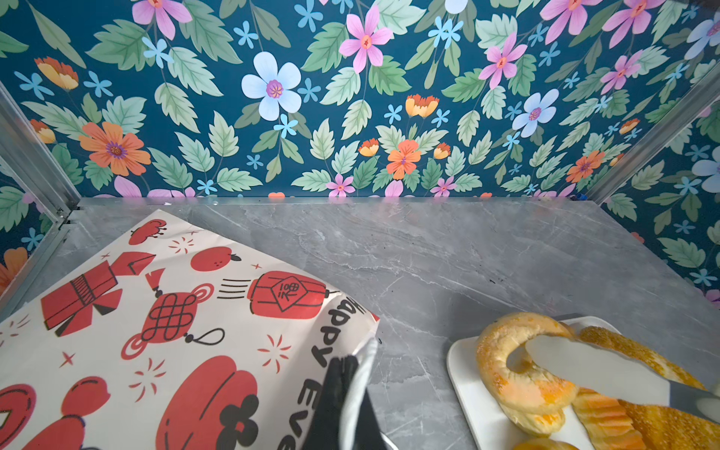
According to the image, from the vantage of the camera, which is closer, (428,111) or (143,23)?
(143,23)

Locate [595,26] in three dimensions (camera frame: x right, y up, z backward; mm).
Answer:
(404, 305, -406)

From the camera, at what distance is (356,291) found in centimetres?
37.9

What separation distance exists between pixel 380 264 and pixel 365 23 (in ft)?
1.09

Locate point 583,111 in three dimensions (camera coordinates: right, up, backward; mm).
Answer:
(490, 224, -516)

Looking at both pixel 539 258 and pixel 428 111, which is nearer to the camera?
pixel 428 111

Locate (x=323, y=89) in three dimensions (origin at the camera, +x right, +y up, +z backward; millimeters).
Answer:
(-35, 205, -396)

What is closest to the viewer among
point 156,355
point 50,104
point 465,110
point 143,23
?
point 156,355

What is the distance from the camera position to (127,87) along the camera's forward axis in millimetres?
344

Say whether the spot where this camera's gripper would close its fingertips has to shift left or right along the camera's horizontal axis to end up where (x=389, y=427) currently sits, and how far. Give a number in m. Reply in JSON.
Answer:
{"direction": "right", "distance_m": 0.048}

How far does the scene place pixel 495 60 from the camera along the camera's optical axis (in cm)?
41.5

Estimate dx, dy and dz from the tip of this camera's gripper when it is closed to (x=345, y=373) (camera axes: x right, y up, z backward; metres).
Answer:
(0.001, 0.007, 0.013)

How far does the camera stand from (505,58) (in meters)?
0.41

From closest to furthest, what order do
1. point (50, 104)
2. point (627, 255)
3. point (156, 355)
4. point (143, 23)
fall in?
point (156, 355)
point (143, 23)
point (50, 104)
point (627, 255)

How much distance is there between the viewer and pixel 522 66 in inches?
16.89

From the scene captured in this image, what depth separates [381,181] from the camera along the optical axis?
0.54 metres

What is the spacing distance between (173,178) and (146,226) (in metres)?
0.23

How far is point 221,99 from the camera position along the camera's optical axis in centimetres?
37.7

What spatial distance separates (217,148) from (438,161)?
0.43m

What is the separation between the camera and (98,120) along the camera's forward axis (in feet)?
1.19

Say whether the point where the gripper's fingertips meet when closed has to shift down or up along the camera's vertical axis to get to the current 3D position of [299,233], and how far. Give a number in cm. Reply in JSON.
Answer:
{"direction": "up", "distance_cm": 4.2}

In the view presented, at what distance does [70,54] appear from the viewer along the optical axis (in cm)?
31.1

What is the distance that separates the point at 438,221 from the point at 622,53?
16.38 inches

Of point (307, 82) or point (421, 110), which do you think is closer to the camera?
point (307, 82)

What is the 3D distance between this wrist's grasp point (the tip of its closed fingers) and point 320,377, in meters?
0.06

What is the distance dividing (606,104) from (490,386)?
0.60 metres

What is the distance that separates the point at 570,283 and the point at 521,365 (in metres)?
0.29
